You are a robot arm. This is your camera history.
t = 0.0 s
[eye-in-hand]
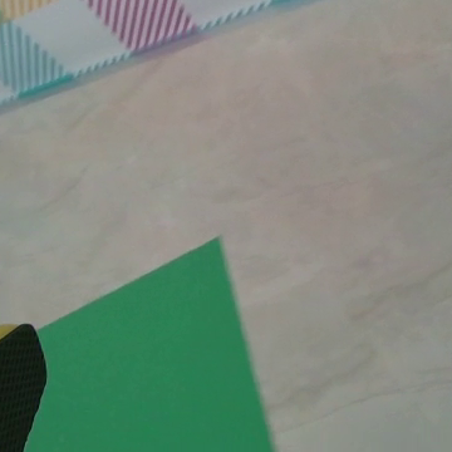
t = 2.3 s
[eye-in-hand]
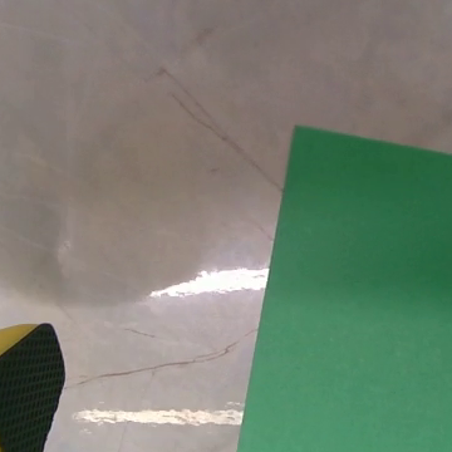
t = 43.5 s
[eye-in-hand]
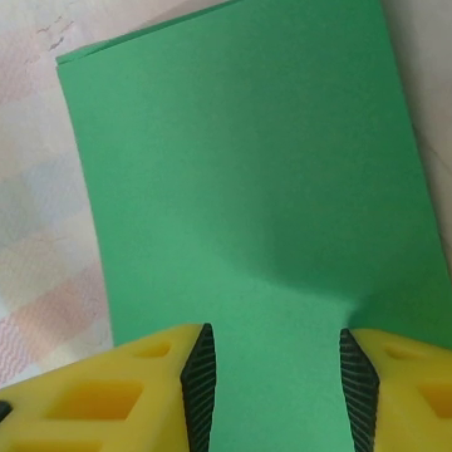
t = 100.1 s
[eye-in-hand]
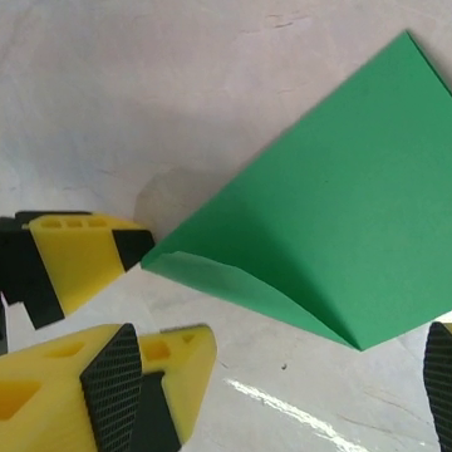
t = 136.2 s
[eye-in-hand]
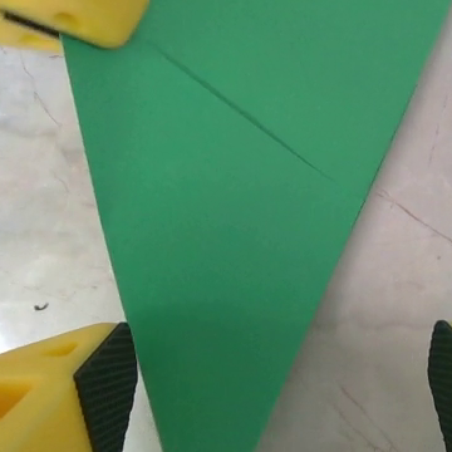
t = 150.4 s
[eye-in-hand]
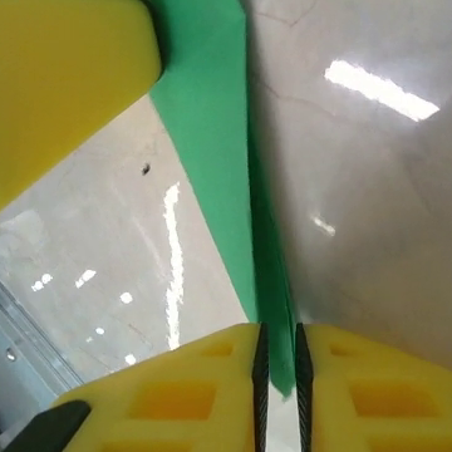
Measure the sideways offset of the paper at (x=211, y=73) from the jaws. left: 1.2 cm
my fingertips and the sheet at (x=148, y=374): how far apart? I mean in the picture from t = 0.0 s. 27.3 cm
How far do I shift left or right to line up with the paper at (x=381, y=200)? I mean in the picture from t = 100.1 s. right: 4.0 cm
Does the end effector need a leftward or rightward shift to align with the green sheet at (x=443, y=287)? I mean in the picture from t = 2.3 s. right
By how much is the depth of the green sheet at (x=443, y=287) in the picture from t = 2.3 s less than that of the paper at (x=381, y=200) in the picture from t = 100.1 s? 10.4 cm
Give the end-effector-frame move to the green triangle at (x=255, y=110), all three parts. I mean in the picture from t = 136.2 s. left: 0.6 cm, then up: 3.1 cm, then forward: 4.5 cm
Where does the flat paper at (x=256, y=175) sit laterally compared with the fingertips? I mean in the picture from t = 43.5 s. left: 0.5 cm
